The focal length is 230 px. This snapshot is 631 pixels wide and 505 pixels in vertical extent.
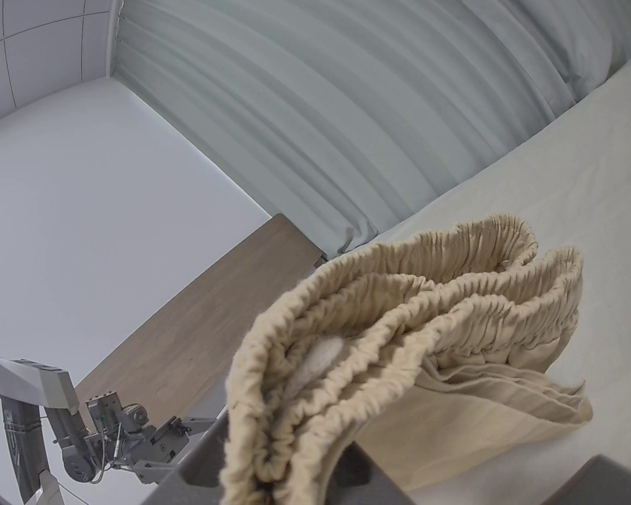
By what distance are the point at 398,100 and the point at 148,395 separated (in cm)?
155.3

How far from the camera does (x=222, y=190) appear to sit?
1411 millimetres

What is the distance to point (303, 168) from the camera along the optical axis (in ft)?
4.152

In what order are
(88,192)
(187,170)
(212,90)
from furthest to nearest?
1. (187,170)
2. (212,90)
3. (88,192)

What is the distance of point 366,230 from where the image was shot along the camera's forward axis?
132.1cm

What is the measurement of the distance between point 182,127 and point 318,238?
120.7cm

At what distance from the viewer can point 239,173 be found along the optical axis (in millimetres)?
1401

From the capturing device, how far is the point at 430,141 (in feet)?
3.010

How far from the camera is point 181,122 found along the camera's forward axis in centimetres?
134.8

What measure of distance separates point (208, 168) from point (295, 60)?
2.846 ft

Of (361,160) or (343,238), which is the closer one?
(361,160)

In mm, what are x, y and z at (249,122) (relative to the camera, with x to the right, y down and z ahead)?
(-349, -747, 1218)

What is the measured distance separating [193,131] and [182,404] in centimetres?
159.6

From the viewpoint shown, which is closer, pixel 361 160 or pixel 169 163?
pixel 361 160

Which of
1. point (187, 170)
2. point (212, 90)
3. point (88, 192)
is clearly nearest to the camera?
point (88, 192)

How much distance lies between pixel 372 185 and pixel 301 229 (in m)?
0.495

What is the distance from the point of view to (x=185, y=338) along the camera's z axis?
85.7cm

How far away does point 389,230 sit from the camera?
1.195 m

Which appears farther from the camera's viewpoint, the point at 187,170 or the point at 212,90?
the point at 187,170

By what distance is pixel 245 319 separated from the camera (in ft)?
3.434

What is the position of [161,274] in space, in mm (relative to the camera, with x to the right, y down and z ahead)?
(-735, 95, 971)

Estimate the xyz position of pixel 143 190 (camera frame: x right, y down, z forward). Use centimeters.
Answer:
(-95.9, -37.9, 110.1)

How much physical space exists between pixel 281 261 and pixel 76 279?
1068 millimetres
